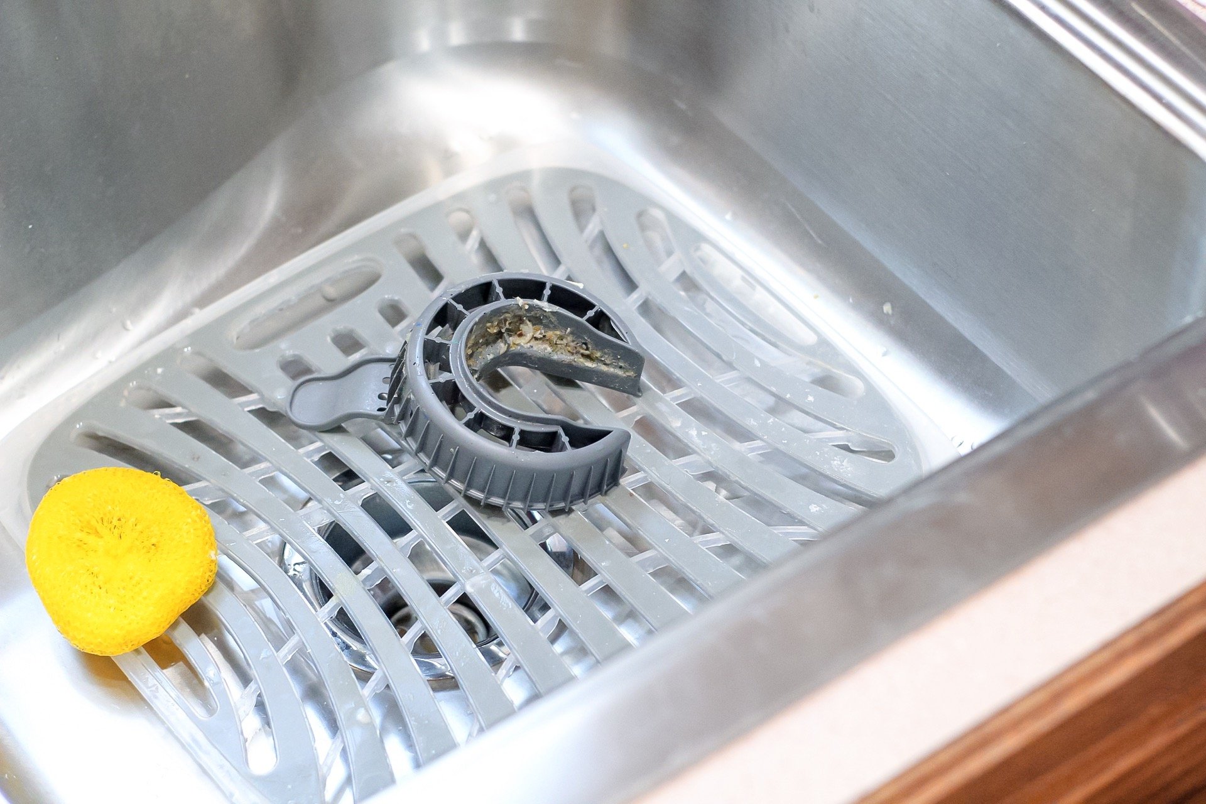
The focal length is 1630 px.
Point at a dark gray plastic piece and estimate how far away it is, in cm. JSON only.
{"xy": [472, 411], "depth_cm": 67.7}
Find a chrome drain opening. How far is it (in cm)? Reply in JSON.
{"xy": [428, 574], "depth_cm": 70.6}
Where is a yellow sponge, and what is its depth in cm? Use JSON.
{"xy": [120, 557], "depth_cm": 64.2}
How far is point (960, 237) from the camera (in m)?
0.74
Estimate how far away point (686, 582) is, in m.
0.69
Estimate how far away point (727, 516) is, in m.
0.70
